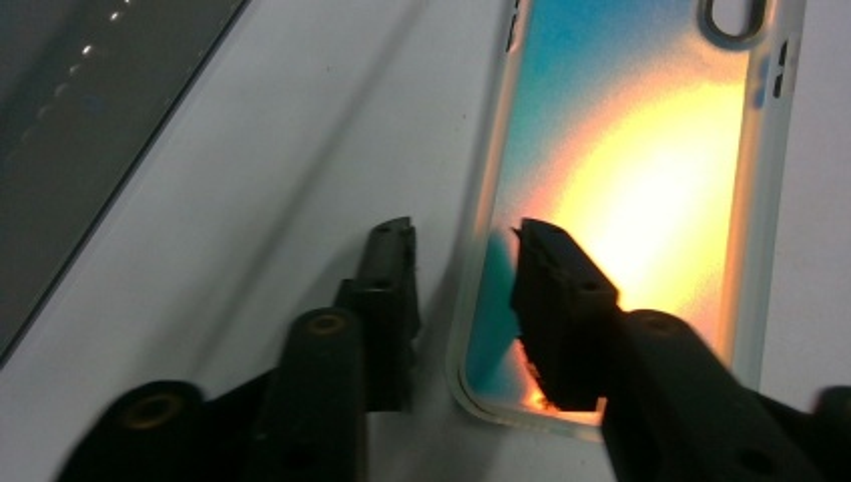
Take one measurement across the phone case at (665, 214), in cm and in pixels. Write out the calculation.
Physical size ≈ 8.1 cm
Edges: (480, 192), (773, 228)
Size in pixels = √((773 − 480)² + (228 − 192)²) = 295 px
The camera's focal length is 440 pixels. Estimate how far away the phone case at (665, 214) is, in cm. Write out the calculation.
Distance = focal length × physical size ÷ size in pixels = 440 × 8.1 ÷ 295 = 12.1 cm
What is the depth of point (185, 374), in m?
0.11
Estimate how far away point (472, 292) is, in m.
0.11
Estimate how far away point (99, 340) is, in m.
0.11
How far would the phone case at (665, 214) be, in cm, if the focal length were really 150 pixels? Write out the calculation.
Distance = focal length × physical size ÷ size in pixels = 150 × 8.1 ÷ 295 = 4.1 cm
